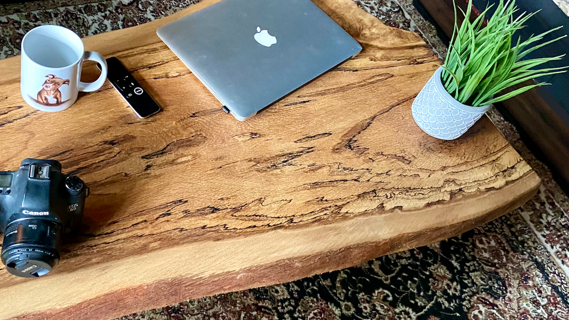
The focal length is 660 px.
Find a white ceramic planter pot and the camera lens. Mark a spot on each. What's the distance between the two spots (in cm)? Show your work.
White ceramic planter pot: at (444, 111), depth ~ 93.3 cm
Camera lens: at (31, 246), depth ~ 69.0 cm
Gap across the image ~ 53.2 cm
Depth gap = 93.3 - 69.0 = 24.3 cm
Total distance = sqrt(gap across the image**2 + depth gap**2) = sqrt(53.2**2 + 24.3**2) = 58.5 cm
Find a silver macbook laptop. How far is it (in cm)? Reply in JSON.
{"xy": [258, 46], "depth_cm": 97.0}
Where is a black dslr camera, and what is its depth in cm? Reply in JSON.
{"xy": [22, 213], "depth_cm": 70.6}
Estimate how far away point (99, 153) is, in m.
0.847
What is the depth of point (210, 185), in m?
0.856
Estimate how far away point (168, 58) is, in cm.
95.0
